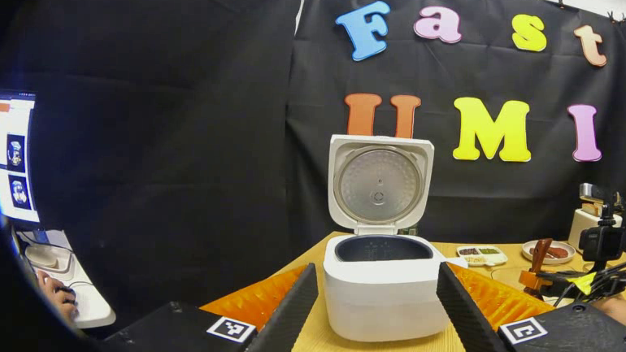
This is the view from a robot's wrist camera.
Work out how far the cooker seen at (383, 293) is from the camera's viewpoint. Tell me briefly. Looking through the camera, the cooker seen at (383, 293) is about 31.7 cm away.
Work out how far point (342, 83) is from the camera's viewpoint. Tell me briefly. Looking through the camera, point (342, 83) is about 109.4 cm away.
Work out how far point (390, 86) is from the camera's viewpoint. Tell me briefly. Looking through the camera, point (390, 86) is about 102.8 cm away.
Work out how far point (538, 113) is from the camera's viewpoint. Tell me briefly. Looking through the camera, point (538, 113) is about 76.8 cm away.
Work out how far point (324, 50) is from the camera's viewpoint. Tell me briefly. Looking through the camera, point (324, 50) is about 109.7 cm away.
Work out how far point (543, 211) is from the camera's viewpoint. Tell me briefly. Looking through the camera, point (543, 211) is about 77.4 cm away.
